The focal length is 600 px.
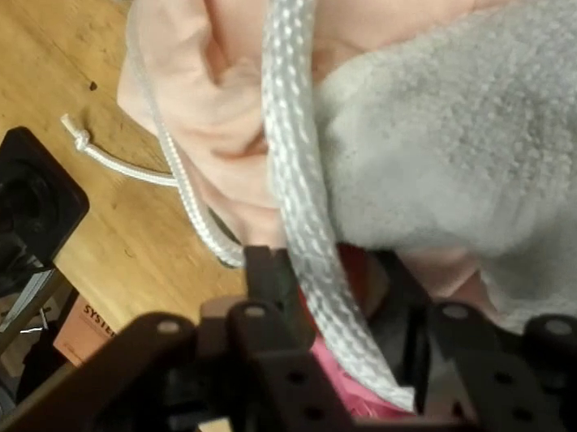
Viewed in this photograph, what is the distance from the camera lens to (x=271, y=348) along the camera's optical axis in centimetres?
11.1

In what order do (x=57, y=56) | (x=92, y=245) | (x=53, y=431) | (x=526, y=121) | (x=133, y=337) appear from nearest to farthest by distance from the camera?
(x=53, y=431), (x=133, y=337), (x=526, y=121), (x=57, y=56), (x=92, y=245)

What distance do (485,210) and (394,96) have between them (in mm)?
33

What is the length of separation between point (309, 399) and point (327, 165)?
6.9 centimetres

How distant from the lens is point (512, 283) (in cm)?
14.9

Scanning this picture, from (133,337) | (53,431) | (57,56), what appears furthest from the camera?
(57,56)

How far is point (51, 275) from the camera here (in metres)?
1.62

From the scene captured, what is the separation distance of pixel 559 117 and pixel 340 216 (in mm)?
53

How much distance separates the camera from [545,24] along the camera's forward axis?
5.64 inches

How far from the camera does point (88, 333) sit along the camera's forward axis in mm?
1045

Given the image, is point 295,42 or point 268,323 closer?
point 268,323

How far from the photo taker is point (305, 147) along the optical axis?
5.74 inches

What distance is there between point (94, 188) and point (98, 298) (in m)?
0.09

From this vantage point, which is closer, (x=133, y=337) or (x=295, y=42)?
(x=133, y=337)

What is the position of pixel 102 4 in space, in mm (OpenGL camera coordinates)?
(-102, 116, -314)

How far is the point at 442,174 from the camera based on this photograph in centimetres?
13.7

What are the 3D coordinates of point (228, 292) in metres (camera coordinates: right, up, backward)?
(-0.037, -0.047, -0.362)

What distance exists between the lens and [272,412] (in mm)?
90

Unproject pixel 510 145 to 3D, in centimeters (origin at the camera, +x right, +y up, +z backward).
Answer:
(4.8, 1.6, -13.8)

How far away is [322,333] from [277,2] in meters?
0.08

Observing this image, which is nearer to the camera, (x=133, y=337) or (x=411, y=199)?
(x=133, y=337)

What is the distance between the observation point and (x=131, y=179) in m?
0.36

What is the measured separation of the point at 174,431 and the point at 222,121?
9.0 centimetres
